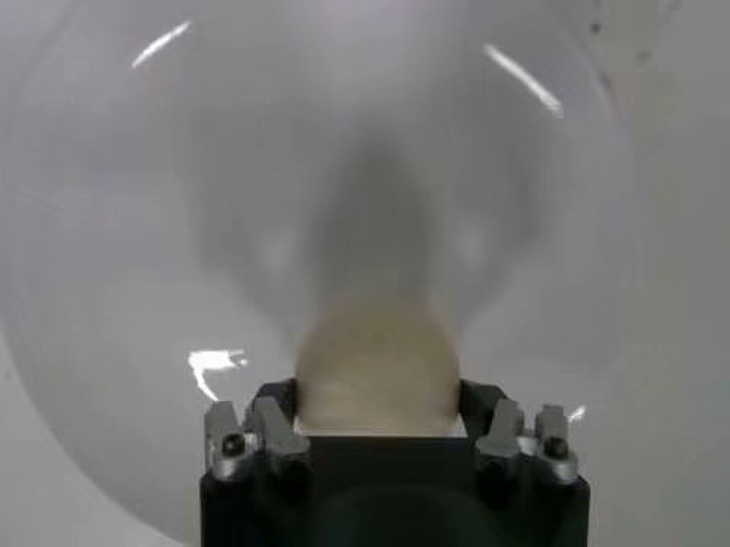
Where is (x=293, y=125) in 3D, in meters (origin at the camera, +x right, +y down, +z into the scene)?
(-0.037, -0.075, 0.248)

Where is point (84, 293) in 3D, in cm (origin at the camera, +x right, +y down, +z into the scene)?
(-13.9, 1.0, 23.7)

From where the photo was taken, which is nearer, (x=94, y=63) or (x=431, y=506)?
(x=431, y=506)

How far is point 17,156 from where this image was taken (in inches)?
8.63

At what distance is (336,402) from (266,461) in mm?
65

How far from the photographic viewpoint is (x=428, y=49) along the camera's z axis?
0.813ft

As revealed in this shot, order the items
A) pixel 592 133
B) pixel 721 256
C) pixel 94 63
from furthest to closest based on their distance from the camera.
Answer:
pixel 721 256 > pixel 592 133 > pixel 94 63

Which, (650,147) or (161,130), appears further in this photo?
(650,147)

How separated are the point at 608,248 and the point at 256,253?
0.188m

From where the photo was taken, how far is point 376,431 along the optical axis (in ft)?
0.684

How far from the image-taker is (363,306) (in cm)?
23.1

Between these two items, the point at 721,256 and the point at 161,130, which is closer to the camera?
the point at 161,130

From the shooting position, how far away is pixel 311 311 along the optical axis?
0.844 ft

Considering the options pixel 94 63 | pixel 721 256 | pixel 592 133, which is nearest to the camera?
pixel 94 63

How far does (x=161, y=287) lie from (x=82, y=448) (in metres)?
0.087

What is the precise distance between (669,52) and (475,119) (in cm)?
11.6

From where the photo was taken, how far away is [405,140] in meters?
0.255

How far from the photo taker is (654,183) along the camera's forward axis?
272 mm

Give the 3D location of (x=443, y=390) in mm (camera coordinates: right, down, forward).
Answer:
(35, 52, 218)

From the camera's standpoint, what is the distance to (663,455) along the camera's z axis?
28.7 cm

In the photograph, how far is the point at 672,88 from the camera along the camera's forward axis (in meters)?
0.269

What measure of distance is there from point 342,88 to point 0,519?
291 millimetres

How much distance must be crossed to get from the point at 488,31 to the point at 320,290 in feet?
0.511
